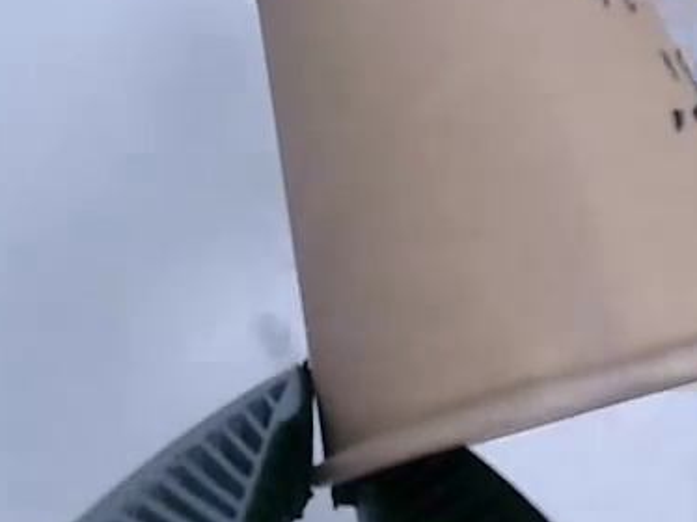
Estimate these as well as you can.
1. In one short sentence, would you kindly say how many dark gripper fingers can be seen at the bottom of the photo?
There are two dark gripper fingers.
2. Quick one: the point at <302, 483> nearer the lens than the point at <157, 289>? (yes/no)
Yes
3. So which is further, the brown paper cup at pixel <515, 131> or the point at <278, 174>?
The point at <278, 174>
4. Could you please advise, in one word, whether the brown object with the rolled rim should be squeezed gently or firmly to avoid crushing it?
Gently
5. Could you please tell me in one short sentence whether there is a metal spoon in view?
No, there is no metal spoon in view.
